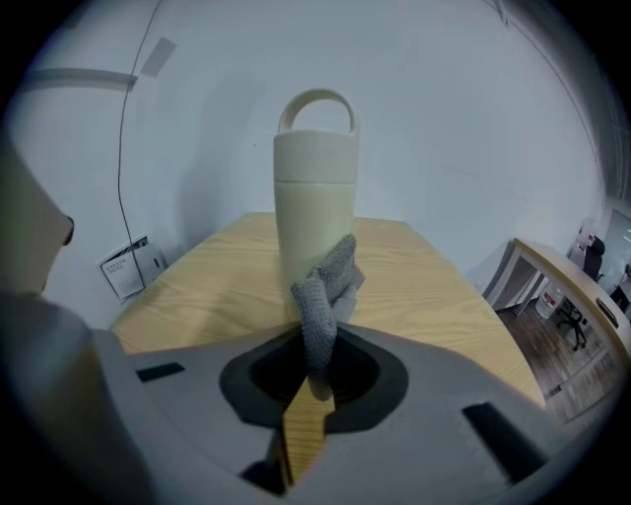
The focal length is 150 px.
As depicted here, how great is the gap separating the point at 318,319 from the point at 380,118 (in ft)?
1.81

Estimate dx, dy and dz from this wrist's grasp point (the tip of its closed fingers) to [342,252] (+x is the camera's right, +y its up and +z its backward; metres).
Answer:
(0.027, 0.051, -0.005)

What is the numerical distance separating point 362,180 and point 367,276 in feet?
1.16

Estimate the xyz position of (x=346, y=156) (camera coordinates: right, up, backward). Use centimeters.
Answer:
(1.6, 5.1, -7.3)

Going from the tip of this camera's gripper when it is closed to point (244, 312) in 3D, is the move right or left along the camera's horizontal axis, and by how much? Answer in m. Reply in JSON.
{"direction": "left", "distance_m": 0.084}

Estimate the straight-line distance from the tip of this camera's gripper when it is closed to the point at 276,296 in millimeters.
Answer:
100

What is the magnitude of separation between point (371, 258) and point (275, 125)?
1.616 feet

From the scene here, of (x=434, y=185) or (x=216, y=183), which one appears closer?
(x=434, y=185)

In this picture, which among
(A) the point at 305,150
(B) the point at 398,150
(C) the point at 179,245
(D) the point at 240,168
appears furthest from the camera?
(C) the point at 179,245

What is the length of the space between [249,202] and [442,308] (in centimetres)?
61.9

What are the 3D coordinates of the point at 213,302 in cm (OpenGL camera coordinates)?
(-14.2, -7.2, -17.5)

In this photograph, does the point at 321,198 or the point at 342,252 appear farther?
the point at 342,252

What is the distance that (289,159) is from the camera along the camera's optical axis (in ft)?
0.24

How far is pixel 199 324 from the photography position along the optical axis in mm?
143

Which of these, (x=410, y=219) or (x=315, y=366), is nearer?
(x=315, y=366)

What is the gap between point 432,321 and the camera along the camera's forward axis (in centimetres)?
15.4

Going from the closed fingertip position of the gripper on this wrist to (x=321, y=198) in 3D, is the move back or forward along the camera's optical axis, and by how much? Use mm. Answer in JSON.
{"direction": "back", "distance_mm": 25}

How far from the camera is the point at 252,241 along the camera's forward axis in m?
0.33

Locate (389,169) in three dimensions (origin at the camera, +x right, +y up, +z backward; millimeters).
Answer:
(239, 263, -424)

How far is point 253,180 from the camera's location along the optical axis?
19.05 inches

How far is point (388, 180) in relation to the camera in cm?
44.1

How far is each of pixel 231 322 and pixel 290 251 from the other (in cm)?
12.3

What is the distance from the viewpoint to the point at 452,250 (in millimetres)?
530

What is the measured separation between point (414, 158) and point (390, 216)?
21.7 cm

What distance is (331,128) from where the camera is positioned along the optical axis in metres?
0.38

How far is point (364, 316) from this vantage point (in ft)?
0.55

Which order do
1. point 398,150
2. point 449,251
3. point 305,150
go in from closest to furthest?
point 305,150
point 398,150
point 449,251
